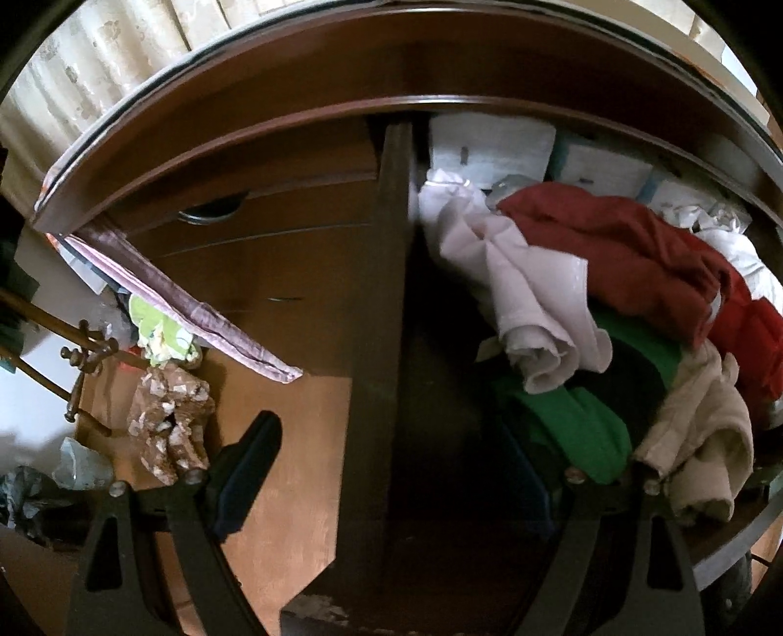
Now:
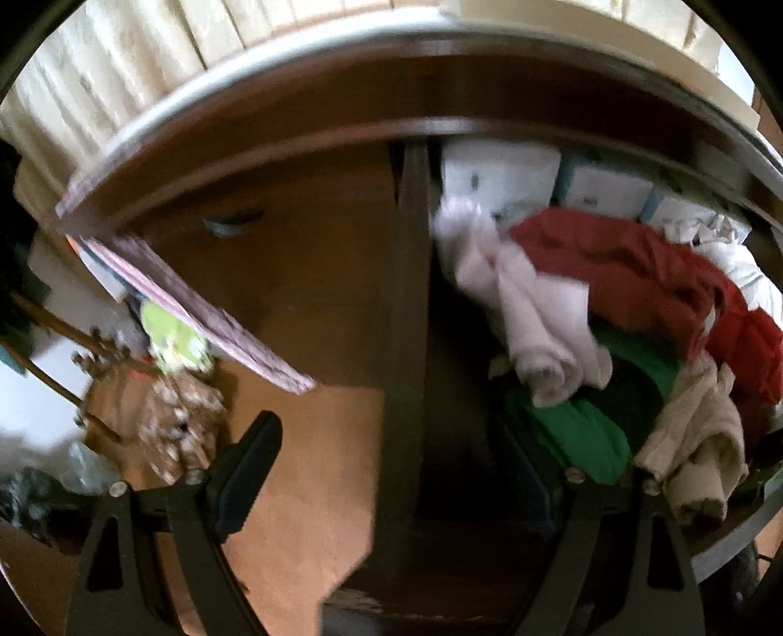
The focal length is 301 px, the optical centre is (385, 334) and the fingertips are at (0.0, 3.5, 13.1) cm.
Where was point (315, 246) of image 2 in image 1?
[297, 234]
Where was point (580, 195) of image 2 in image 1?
[575, 174]
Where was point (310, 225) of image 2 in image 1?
[291, 213]
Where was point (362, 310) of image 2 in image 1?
[346, 299]
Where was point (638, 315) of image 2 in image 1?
[639, 296]
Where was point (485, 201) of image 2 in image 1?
[475, 176]
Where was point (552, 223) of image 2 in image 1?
[546, 197]
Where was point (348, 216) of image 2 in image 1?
[329, 202]
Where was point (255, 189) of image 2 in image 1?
[233, 173]
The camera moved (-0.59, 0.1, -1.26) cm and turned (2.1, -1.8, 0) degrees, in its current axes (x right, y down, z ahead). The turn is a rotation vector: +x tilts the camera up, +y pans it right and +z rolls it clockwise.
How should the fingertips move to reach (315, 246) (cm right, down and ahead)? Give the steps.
Match in image 1: (297, 234)
Lens distortion: small
With the camera's turn undone = (297, 234) rotated by (-2.1, 1.8, 0) degrees = (308, 247)
Shift in x = 308 − 315 = -7 px, too small to triangulate
Estimated depth ≈ 26.1 cm
Right of the camera ≈ -6.3 cm
Down from the camera ≈ -8.1 cm
From the fingertips = (right, down, depth) − fingertips = (-6.3, -8.1, 26.1) − (0.0, 3.5, 13.1) = (-6.3, -11.6, 13.0) cm
Between the fingers? no
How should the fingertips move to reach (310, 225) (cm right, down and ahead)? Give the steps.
Match in image 1: (291, 213)
Lens distortion: small
With the camera's turn undone = (291, 213) rotated by (-2.1, 1.8, 0) degrees = (302, 227)
Shift in x = 302 − 310 = -8 px, too small to triangulate
Estimated depth ≈ 23.6 cm
Right of the camera ≈ -6.3 cm
Down from the camera ≈ -9.2 cm
From the fingertips = (right, down, depth) − fingertips = (-6.3, -9.2, 23.6) − (0.0, 3.5, 13.1) = (-6.3, -12.7, 10.5) cm
Between the fingers? no
